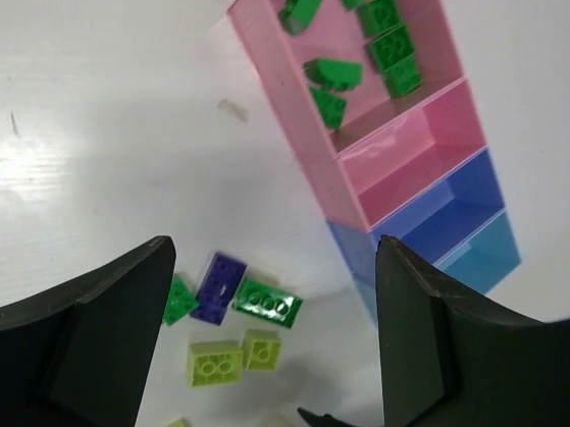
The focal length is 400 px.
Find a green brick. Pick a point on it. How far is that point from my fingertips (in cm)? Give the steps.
Where the fingertips would meet: at (260, 248), depth ≈ 14.9 cm
Green brick: at (270, 304), depth ≈ 37.5 cm
Forward = object depth - fingertip depth = 37.5 - 14.9 = 22.6 cm
Right of the fingertips ≈ 0.1 cm
Down from the fingertips ≈ 7.8 cm
Total distance = sqrt(forward^2 + right^2 + down^2) = sqrt(22.6^2 + 0.1^2 + 7.8^2) = 23.9 cm
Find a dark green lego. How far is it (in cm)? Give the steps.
Position in the image: (304, 1)
Opposite edges: (285, 3), (313, 18)
Size in pixels = sqrt((313 - 285)^2 + (18 - 3)^2) = 32 px
Physical size ≈ 2.7 cm
Depth = focal length * physical size / size in pixels = 400 * 2.7 / 32 = 33.8 cm
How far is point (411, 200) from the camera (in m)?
0.37
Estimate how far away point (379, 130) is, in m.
0.35
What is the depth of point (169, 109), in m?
0.34
